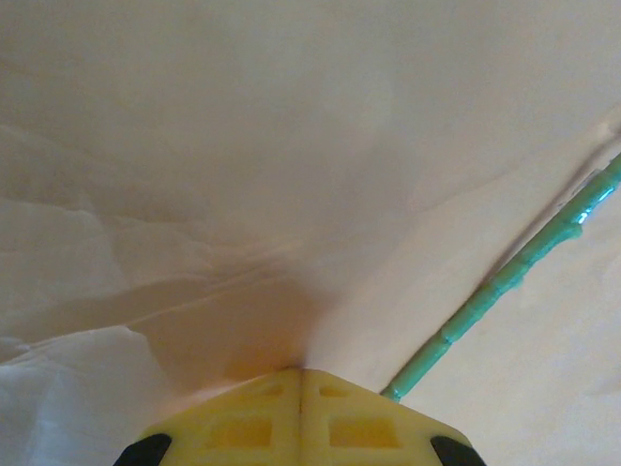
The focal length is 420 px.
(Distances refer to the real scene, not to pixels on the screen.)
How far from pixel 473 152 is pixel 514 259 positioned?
4.4 cm

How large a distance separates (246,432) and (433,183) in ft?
0.184

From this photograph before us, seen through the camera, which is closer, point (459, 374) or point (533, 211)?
point (533, 211)

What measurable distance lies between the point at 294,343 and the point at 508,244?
0.057 m

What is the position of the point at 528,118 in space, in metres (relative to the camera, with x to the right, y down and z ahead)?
(0.041, -0.022, 0.080)

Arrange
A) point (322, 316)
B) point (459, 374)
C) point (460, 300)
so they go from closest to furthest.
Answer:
point (322, 316)
point (460, 300)
point (459, 374)

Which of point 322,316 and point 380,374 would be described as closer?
point 322,316

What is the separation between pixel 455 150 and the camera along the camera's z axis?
77 millimetres

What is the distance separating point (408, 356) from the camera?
117mm

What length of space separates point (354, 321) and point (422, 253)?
0.021m

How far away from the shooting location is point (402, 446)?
0.063m

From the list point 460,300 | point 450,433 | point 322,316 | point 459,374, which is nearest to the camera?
point 450,433

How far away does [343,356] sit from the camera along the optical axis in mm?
102

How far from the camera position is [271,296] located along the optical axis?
8.0 centimetres

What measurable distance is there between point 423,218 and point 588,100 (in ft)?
0.134

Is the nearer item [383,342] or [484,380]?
[383,342]

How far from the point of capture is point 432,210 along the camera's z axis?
0.274 feet

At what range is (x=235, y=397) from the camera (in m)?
0.076

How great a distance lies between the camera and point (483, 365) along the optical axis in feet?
0.478

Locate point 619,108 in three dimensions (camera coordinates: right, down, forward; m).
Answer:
(0.066, -0.027, 0.092)

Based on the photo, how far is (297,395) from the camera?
0.255ft

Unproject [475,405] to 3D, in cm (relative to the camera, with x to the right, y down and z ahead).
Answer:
(6.6, 6.9, 16.8)
